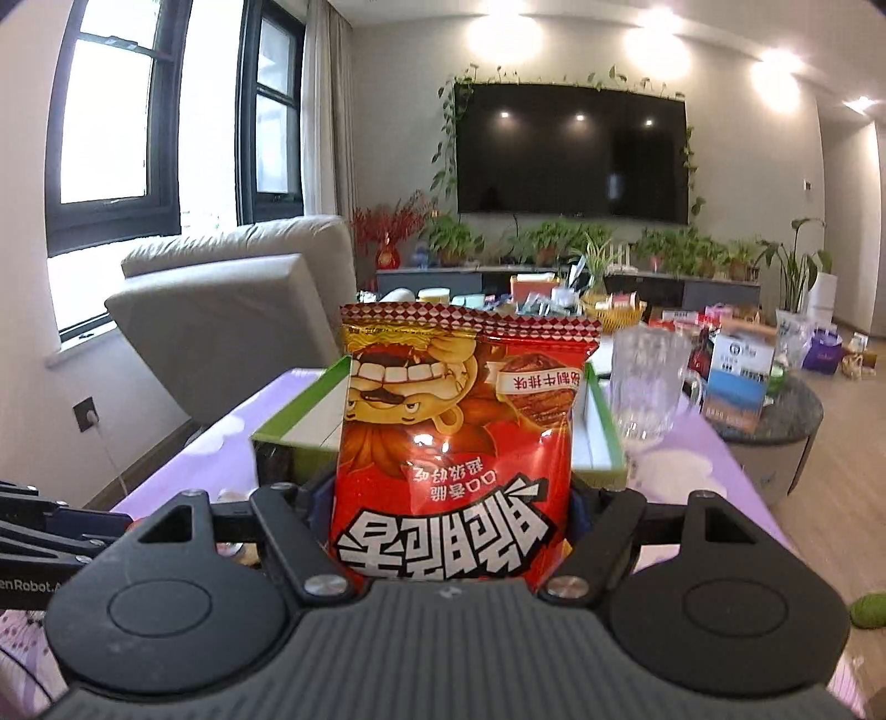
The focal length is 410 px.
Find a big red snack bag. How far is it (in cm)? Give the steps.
Location: (459, 432)
Edges: (340, 437), (570, 448)
Apparent size = sqrt((570 - 340)^2 + (448 - 437)^2) = 230 px
Physical size ≈ 6.5 cm
Depth = focal length * physical size / apparent size = 410 * 6.5 / 230 = 11.6 cm
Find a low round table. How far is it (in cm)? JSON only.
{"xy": [769, 421], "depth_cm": 71.1}
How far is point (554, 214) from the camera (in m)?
2.446
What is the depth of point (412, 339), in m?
0.116
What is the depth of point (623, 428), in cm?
39.3
